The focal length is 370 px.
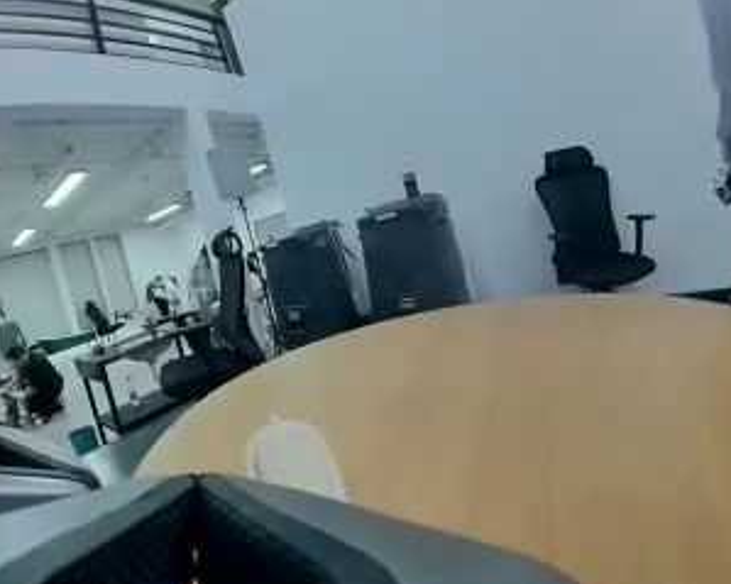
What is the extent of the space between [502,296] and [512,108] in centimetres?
122.7

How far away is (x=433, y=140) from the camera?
2.661 meters

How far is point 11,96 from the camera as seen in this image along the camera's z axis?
130.7 cm

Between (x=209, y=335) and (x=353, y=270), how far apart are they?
4.456 ft

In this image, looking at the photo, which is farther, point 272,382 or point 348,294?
point 348,294

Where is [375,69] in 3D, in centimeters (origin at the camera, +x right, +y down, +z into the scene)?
(17.1, -165.1, 267.2)

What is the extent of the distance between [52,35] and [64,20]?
0.229 metres

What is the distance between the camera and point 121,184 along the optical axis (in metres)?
3.534

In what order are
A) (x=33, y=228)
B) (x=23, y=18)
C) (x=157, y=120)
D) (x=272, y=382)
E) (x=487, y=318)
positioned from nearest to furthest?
1. (x=272, y=382)
2. (x=487, y=318)
3. (x=23, y=18)
4. (x=157, y=120)
5. (x=33, y=228)

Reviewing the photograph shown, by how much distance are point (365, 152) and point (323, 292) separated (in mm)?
1149

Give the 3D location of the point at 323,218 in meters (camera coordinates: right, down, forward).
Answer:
(-0.325, -0.612, 3.106)

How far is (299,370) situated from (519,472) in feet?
1.460

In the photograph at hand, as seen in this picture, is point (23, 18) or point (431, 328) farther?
point (23, 18)

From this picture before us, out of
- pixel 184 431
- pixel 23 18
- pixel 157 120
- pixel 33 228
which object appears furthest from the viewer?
pixel 33 228

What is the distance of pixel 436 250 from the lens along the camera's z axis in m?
2.289

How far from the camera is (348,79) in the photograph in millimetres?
2761

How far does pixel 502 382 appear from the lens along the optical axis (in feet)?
1.741

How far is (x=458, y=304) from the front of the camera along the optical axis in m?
2.379

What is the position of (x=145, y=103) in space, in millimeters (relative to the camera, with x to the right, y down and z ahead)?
(-1448, -1394, 2138)

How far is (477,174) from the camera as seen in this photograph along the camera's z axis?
261.2 cm

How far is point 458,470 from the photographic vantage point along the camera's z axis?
0.363 metres

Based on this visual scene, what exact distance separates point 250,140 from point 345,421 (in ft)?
12.846

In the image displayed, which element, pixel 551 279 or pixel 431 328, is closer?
pixel 431 328
